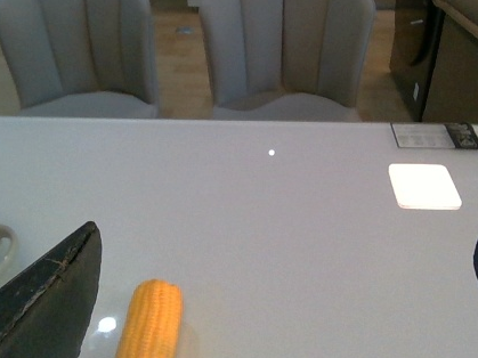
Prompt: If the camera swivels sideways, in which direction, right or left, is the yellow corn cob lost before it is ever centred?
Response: Right.

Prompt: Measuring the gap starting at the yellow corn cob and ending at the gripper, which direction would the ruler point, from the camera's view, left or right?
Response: Right.

